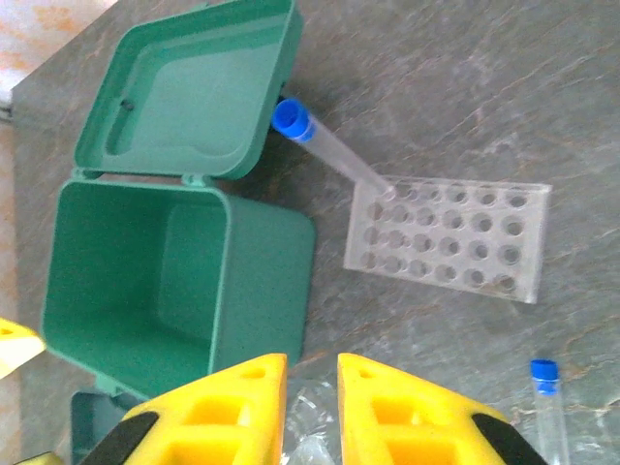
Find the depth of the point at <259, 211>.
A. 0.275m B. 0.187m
A
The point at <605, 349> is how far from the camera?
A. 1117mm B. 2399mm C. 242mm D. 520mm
C
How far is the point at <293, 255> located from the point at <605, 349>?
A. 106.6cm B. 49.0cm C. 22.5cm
C
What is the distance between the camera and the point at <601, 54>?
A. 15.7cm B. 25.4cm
B
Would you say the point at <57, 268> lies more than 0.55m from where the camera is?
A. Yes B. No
B
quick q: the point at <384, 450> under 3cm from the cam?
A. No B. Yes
A
